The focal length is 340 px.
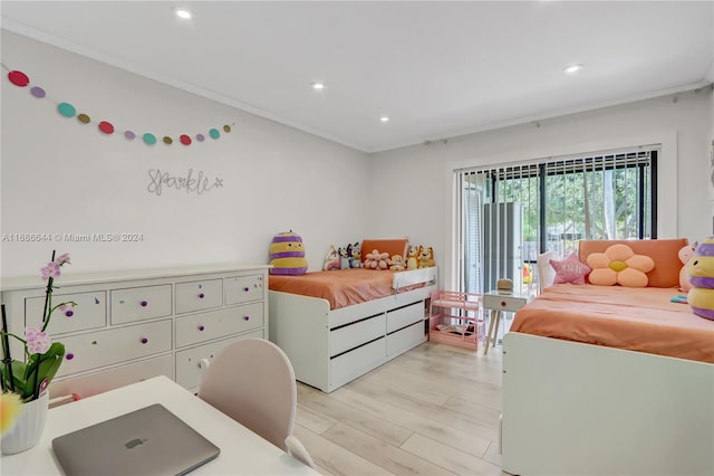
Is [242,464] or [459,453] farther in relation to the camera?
[459,453]

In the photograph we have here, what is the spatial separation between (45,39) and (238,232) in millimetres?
1709

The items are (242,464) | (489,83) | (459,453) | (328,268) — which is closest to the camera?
(242,464)

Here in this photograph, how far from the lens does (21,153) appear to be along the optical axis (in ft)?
6.34

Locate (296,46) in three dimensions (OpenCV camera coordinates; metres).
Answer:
(-0.38, -1.19, 2.10)

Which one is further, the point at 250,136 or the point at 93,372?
the point at 250,136

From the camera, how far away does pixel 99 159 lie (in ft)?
7.30

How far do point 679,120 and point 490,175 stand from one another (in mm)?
1570

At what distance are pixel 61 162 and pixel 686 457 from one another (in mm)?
3409

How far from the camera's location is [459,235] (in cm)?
392

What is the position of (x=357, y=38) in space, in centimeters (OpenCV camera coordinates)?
(0, -120, 202)

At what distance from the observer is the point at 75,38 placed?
202cm

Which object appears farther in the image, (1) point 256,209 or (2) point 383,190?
(2) point 383,190

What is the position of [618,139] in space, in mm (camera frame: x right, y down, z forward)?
(2269, -856, 2918)

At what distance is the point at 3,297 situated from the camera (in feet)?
5.20

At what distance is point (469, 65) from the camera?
7.65 ft

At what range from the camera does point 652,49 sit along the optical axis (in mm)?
2131

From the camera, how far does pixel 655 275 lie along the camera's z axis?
2.46 metres

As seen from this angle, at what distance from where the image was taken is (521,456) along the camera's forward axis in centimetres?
157

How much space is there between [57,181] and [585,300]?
3.19 metres

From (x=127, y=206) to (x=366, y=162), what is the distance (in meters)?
2.93

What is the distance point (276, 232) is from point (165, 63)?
5.37ft

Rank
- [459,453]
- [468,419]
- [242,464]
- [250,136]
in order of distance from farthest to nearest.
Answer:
1. [250,136]
2. [468,419]
3. [459,453]
4. [242,464]
